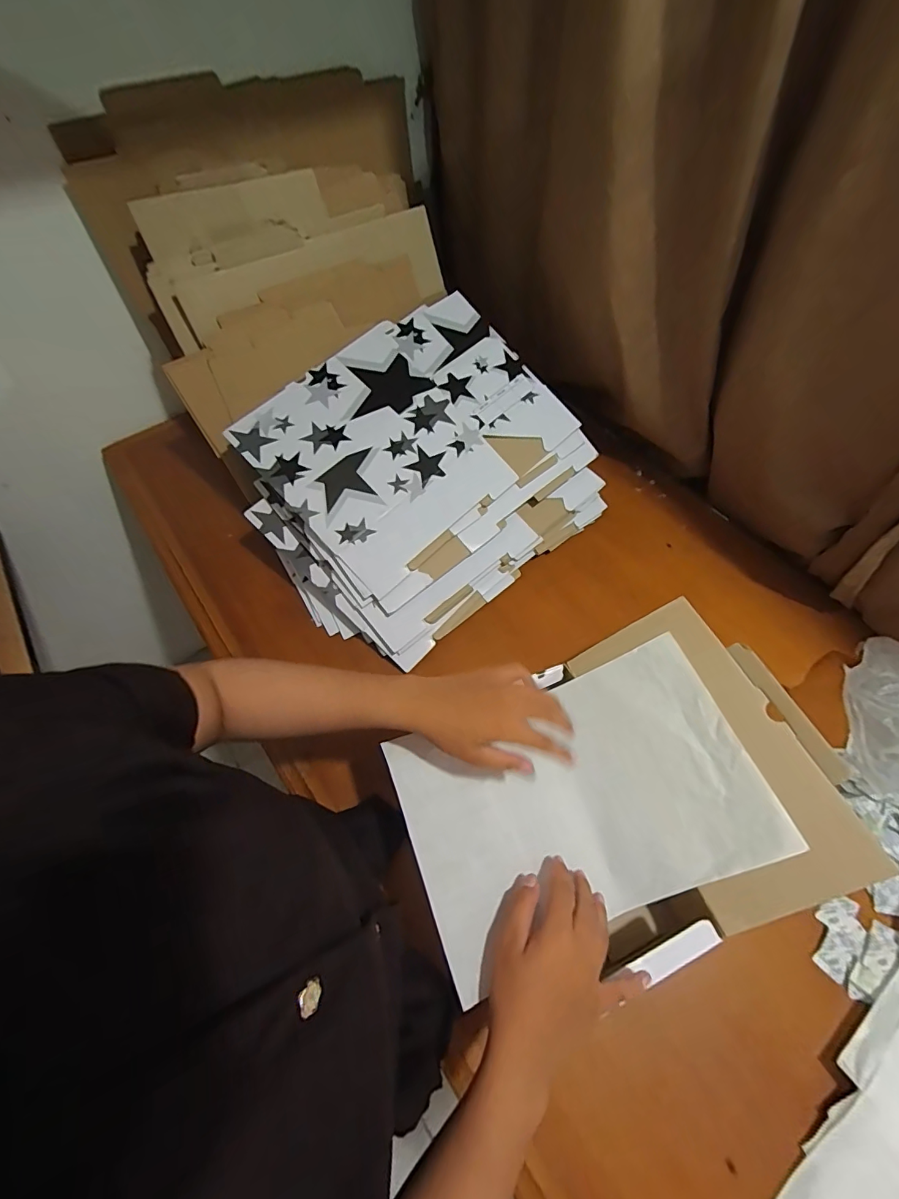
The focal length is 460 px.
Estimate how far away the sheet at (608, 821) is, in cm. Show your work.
Edges: (422, 880), (734, 732)
Actual size ≈ 32.6 cm
Apparent size = sqrt((734 - 422)^2 + (880 - 732)^2) = 345 px
Depth = focal length * actual size / apparent size = 460 * 32.6 / 345 = 43.5 cm
